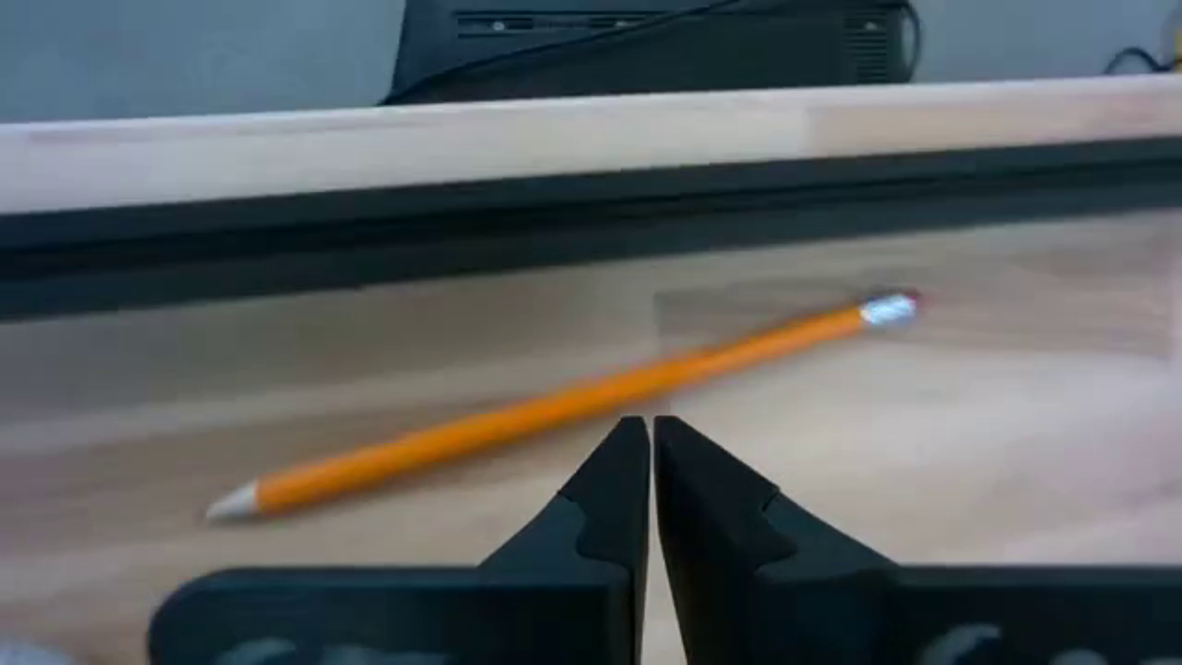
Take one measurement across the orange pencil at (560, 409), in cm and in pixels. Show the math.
Real size: about 20.3 cm
Edges: (205, 515), (920, 302)
Size in pixels = sqrt((920 - 205)^2 + (515 - 302)^2) = 746 px
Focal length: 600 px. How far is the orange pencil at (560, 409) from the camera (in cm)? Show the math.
Depth = focal length * real size / size in pixels = 600 * 20.3 / 746 = 16.3 cm
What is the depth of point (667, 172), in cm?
14.8
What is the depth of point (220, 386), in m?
0.145
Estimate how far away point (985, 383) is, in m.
0.183
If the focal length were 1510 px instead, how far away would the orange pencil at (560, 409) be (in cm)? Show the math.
Depth = focal length * real size / size in pixels = 1510 * 20.3 / 746 = 41.1 cm
